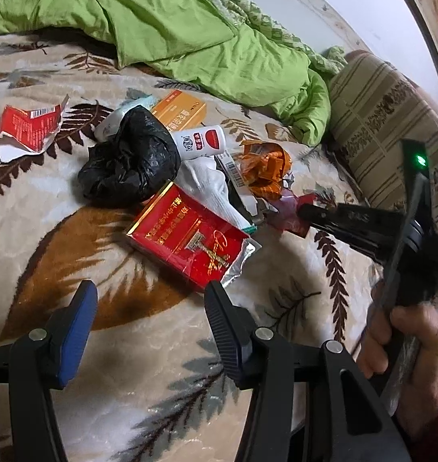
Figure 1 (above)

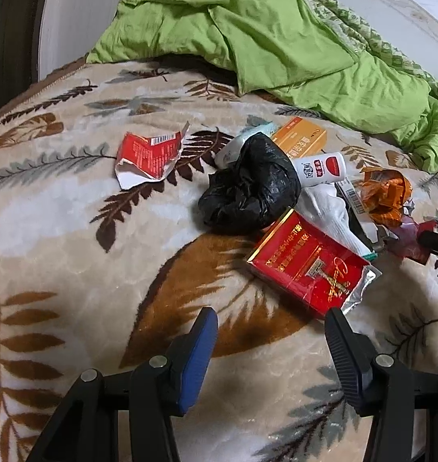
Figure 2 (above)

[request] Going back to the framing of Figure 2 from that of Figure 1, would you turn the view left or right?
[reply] left
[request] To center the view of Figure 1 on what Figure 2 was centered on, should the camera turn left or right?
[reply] left
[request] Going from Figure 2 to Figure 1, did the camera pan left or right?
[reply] right
